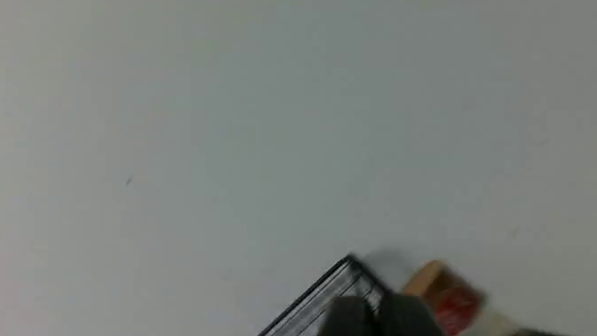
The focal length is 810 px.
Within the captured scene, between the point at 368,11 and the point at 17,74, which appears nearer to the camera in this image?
the point at 368,11

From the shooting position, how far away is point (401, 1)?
53.5 cm

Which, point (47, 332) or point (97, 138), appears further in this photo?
point (47, 332)

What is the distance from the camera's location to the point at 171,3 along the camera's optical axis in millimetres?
563

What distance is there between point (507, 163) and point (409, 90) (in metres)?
0.084

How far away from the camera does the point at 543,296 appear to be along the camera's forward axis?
571mm

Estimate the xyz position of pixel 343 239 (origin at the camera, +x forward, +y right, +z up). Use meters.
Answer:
(0.587, 0.033, -0.052)

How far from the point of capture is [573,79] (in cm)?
52.5

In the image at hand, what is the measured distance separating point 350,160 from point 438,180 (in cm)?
6.4

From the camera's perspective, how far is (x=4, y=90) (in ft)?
1.953

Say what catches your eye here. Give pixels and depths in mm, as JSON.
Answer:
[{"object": "wall", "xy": [208, 34], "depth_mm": 566}]

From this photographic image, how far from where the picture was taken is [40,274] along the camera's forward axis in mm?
637

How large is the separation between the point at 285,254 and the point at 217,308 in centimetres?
7.0

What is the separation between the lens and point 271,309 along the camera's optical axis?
61.2cm

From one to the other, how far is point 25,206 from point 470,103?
33.8 centimetres

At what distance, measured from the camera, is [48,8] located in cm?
56.3

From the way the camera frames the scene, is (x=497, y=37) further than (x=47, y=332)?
No

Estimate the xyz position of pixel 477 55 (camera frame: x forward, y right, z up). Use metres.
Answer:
(0.534, 0.120, 0.075)
